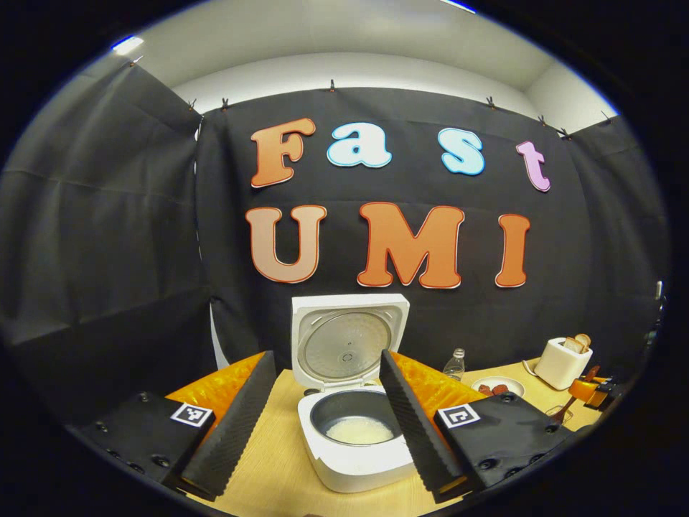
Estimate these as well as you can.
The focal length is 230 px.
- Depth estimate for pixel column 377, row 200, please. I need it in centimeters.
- The camera is 73.6 cm from pixel column 377, row 200.
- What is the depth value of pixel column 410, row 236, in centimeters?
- 71.4 cm, roughly.
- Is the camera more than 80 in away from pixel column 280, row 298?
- no
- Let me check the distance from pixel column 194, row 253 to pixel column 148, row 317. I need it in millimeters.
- My estimate is 375 mm.
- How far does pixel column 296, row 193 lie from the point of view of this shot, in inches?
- I'd say 30.8 in.
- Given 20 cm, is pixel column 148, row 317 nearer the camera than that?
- no
